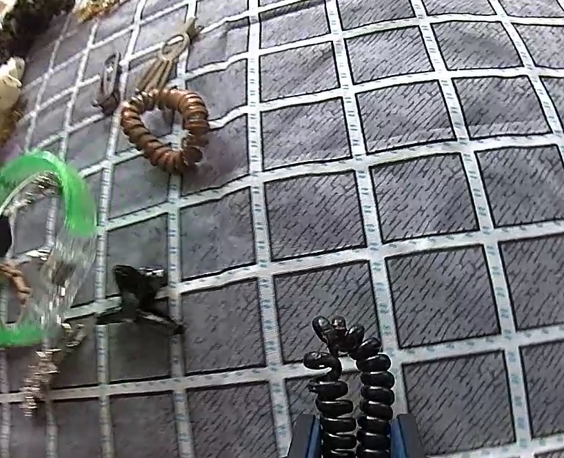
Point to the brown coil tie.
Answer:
(166, 129)

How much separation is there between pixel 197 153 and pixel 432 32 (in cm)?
12.5

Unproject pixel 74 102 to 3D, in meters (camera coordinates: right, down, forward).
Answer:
(-0.140, -0.091, 0.254)

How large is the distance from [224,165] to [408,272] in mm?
94

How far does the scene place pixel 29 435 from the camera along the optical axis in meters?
0.180

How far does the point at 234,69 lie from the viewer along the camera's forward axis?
0.692 ft

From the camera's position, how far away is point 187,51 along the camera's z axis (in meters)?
0.230

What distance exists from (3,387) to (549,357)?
0.899ft

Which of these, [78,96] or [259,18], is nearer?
[259,18]

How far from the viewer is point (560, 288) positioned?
129 mm

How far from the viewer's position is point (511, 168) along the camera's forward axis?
0.150 meters

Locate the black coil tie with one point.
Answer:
(358,439)

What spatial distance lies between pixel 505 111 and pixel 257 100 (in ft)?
0.366

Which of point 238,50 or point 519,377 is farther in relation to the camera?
point 238,50

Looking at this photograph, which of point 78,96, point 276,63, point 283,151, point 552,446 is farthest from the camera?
point 78,96

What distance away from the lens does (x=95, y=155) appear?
225 mm

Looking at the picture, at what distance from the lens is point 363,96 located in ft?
0.596

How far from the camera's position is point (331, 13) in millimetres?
208

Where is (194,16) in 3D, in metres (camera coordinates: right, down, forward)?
(-0.060, -0.138, 0.244)

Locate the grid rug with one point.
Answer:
[502,198]
